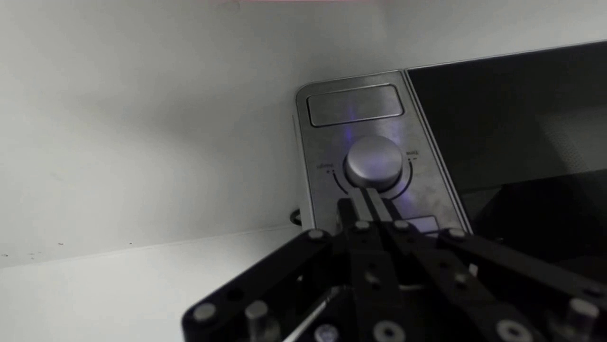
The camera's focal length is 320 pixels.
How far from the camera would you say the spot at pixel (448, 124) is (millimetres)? About 200 millimetres.
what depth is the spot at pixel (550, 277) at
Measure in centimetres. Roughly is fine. About 9 centimetres.
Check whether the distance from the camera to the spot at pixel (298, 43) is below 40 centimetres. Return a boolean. True
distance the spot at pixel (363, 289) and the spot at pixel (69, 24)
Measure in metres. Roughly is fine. About 0.21 metres.
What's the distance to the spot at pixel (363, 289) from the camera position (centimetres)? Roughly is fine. About 9 centimetres.
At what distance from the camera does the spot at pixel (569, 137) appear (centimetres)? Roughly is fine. About 19 centimetres.
